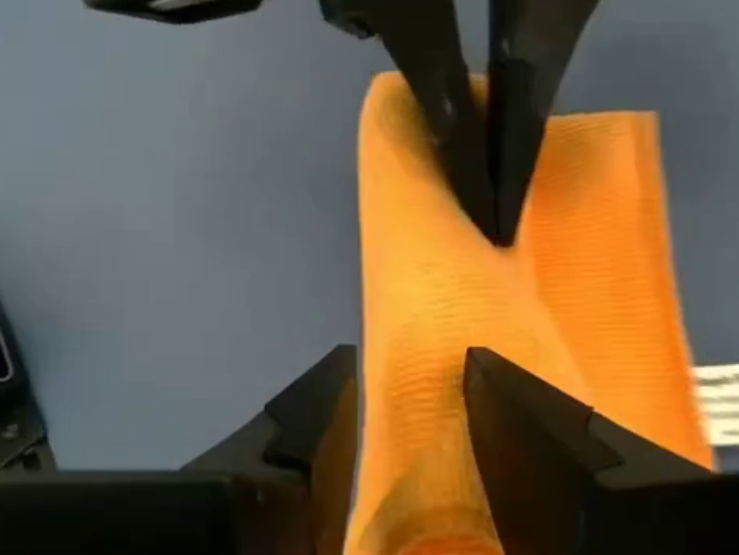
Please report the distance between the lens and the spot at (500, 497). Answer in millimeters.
83 millimeters
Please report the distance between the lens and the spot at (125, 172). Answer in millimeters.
230 millimeters
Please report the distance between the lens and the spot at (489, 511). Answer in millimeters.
97 millimeters
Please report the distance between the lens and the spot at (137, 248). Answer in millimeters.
213 millimeters
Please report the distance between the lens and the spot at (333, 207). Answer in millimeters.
197 millimeters
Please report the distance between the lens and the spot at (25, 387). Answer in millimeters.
202 millimeters
